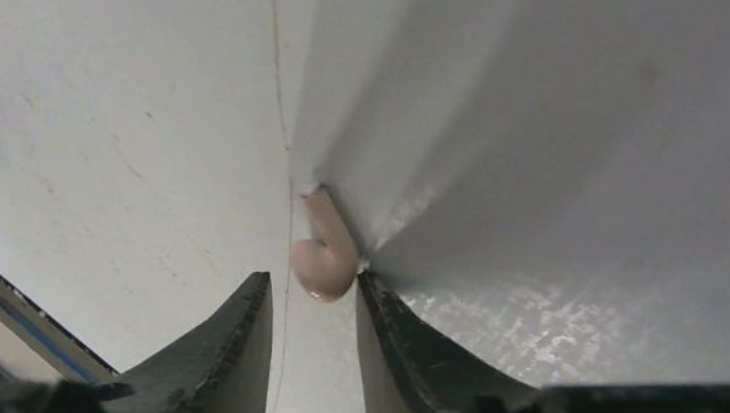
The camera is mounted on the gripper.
* **direct distance the spot at (350, 221)–the spot at (494, 87) (cm):** 5.4
* **direct distance the spot at (679, 232)–the spot at (552, 41) (cm):** 3.7
* **direct distance the spot at (367, 46)–the spot at (110, 34) (cm):** 8.1
* **the spot at (494, 87) range from camera (cm):** 9.6
